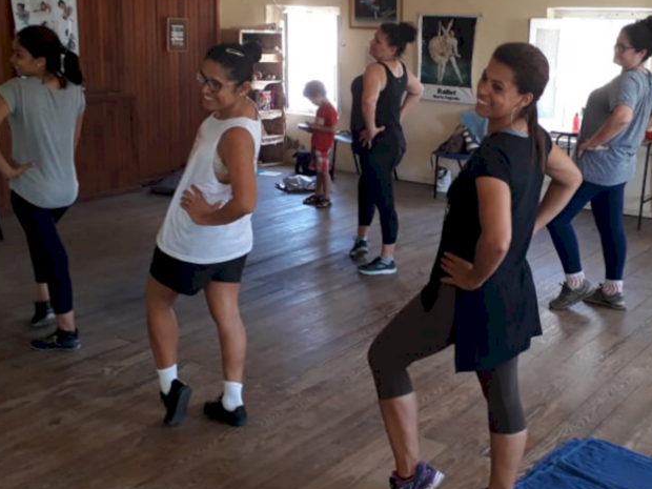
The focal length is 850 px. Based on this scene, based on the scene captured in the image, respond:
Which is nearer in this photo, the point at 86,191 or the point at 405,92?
the point at 405,92

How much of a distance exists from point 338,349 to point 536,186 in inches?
81.2

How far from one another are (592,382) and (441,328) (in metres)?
1.65

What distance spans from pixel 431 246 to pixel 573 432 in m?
2.93

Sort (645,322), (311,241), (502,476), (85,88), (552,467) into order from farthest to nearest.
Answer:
(85,88) → (311,241) → (645,322) → (552,467) → (502,476)

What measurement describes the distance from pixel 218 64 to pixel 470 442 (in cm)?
166

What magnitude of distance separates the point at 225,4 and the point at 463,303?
8502 mm

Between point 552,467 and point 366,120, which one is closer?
point 552,467

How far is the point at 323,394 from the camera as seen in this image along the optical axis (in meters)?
3.63

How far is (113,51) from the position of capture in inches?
302

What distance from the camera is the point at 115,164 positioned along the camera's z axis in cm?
787

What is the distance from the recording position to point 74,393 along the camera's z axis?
12.0 ft

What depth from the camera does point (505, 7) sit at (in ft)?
24.7

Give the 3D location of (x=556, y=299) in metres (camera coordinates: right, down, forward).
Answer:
(1.32, 0.31, 4.75)

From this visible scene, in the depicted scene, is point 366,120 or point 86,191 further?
point 86,191

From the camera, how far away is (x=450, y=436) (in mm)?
3250

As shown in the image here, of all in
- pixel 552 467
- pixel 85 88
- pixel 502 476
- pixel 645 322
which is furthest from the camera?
pixel 85 88

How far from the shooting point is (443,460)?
10.1 feet

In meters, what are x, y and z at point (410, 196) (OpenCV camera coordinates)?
(0.80, -0.46, 7.93)

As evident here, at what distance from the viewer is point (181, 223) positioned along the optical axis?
9.63ft

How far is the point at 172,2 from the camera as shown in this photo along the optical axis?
26.6 feet

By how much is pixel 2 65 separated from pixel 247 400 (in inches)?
181

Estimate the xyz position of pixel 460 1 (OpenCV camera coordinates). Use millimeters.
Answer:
(1265, -2300, 7843)
